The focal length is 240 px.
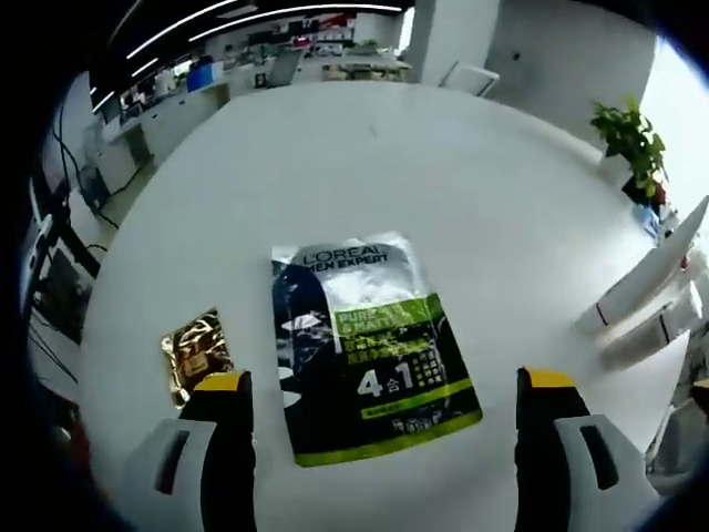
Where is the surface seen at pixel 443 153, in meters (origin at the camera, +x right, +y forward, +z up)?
(0.099, 0.308, 0.176)

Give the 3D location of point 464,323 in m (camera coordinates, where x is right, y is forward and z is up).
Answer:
(0.063, 0.158, -0.037)

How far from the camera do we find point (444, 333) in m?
0.152

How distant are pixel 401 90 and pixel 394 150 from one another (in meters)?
0.502

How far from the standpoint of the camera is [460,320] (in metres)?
0.159

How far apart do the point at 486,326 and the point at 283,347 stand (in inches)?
5.65

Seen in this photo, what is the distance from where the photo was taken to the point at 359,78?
277.2 cm

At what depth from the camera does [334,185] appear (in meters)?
0.236

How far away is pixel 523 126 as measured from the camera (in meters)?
0.556

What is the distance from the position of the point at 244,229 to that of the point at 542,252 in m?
0.306

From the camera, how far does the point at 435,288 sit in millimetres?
173

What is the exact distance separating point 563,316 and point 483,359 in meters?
0.104

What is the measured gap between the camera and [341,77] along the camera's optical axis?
9.290 feet

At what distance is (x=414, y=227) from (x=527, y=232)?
13.9 centimetres

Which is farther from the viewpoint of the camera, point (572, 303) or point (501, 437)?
point (572, 303)

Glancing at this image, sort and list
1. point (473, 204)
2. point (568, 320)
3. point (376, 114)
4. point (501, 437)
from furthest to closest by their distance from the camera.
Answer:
point (376, 114), point (473, 204), point (568, 320), point (501, 437)

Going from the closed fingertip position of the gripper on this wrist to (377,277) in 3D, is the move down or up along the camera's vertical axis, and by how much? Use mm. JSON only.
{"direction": "up", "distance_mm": 46}

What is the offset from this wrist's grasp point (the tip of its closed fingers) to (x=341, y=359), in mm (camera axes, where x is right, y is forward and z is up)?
(-19, 13, -4)

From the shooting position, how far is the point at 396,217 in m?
0.214

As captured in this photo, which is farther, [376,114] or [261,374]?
[376,114]

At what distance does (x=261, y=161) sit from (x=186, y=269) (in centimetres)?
18.2

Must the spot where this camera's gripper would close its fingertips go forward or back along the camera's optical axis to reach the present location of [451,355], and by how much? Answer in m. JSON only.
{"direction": "forward", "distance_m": 0.019}

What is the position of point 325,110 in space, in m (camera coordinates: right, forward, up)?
(-0.110, 0.399, 0.339)

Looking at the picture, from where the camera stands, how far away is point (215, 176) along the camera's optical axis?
0.245 m

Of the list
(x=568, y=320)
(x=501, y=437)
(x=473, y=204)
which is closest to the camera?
(x=501, y=437)

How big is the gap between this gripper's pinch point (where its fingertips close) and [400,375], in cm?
2.4
